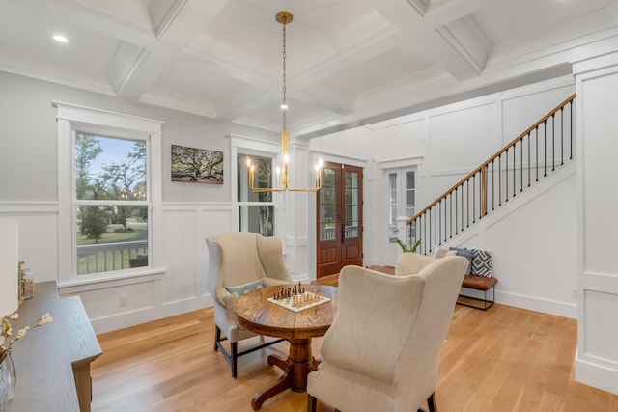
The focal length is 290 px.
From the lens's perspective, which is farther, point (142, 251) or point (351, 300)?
point (142, 251)

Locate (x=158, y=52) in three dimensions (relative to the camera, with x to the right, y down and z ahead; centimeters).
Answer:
(-118, -121, 230)

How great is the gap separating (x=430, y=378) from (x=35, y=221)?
3.65 metres

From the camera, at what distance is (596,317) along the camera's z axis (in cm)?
221

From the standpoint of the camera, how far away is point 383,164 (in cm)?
639

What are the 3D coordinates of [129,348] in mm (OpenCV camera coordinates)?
(-1758, 1403, 2867)

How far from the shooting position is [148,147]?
3611 mm

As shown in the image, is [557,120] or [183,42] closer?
[183,42]

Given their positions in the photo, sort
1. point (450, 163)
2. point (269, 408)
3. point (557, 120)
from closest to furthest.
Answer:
point (269, 408), point (557, 120), point (450, 163)

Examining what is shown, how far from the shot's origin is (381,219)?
654 centimetres

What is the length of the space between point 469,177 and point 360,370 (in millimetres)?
4079

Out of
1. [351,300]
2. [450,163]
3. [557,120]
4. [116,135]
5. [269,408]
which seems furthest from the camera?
[450,163]

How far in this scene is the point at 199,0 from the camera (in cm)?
174

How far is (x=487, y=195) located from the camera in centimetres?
485

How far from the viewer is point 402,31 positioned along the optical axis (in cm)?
204

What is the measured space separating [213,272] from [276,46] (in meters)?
2.16

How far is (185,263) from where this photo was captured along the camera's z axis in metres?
3.85

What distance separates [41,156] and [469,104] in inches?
238

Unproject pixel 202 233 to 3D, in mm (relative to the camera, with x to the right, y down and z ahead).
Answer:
(-1458, 383, 3990)

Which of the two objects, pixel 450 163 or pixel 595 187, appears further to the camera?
pixel 450 163

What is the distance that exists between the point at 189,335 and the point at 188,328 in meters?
0.19

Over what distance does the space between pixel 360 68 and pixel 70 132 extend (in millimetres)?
3045

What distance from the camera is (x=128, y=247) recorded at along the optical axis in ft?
11.5
